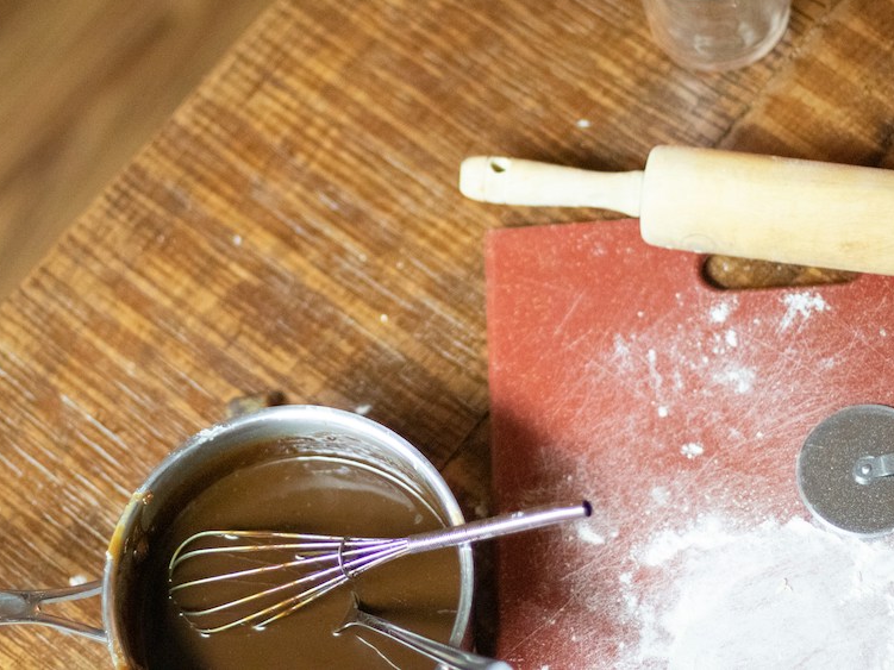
Between the whisk at <308, 565> and the wooden rolling pin handle at <549, 186>, the distance is 22.5 centimeters.
The purple whisk handle at <495, 526> has a width of 0.9 centimeters.
In the real world, the longest dimension of the purple whisk handle at <495, 526> is about 8.5 centimeters.
From the image, the width of the wooden rolling pin handle at <549, 186> is estimated at 2.1 centimeters.
The estimate for the length of the wooden rolling pin handle at <549, 186> is 9.2 centimeters.
The length of the whisk is about 21.0 centimeters.
